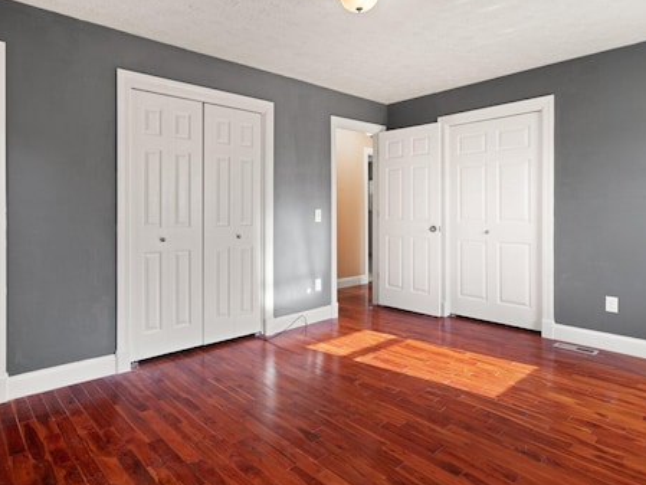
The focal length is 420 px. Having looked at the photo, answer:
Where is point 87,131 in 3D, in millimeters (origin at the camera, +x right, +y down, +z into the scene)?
(-1682, -789, 2887)

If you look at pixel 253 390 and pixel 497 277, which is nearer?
pixel 253 390

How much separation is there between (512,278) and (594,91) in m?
1.85

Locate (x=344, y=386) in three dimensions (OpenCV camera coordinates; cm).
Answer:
(14, 97, 295)

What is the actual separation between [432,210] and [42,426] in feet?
13.1

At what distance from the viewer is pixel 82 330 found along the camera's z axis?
2926 millimetres

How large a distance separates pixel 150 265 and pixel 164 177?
0.71 metres

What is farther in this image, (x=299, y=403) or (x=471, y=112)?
(x=471, y=112)

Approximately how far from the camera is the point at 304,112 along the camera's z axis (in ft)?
14.3

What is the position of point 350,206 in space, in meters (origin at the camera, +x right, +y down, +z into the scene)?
(0.42, -0.59, 6.87)

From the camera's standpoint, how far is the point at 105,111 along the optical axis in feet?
9.72

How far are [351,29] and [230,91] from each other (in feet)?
4.03

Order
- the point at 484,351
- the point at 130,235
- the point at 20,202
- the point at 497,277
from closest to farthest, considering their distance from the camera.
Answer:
the point at 20,202 < the point at 130,235 < the point at 484,351 < the point at 497,277

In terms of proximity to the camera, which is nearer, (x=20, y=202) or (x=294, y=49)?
(x=20, y=202)

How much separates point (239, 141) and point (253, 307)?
1.55 m

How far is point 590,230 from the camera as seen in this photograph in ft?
12.7

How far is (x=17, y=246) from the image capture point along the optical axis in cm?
262

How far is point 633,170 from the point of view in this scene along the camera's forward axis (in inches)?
143

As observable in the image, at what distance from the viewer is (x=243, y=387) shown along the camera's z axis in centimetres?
290

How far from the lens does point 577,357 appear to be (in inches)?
142

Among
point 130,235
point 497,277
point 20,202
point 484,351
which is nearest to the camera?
point 20,202

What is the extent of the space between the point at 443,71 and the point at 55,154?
11.3 feet

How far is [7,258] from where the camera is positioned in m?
2.58
